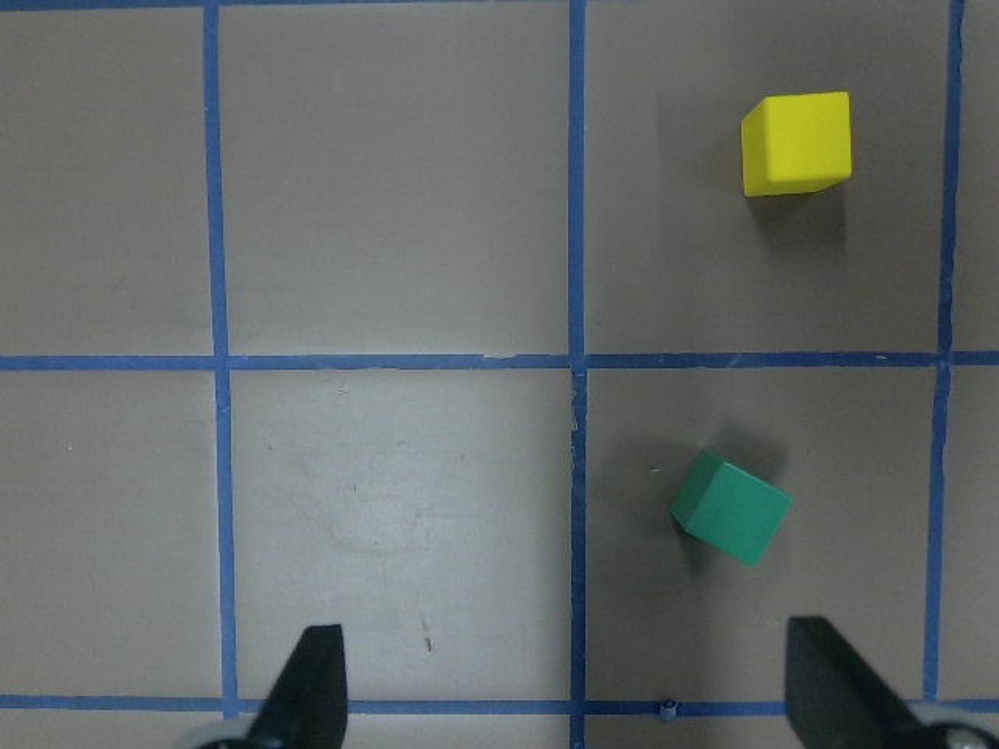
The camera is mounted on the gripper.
Rotating the picture 90 degrees counterclockwise, which would sit farther right, the green cube @ (726,507) or the yellow cube @ (796,136)?
a: the green cube
b: the yellow cube
a: the green cube
If the items were listed from top to bottom as they appear in the image, would the green cube @ (726,507) come after the yellow cube @ (796,136)?
a: yes
b: no
a: yes
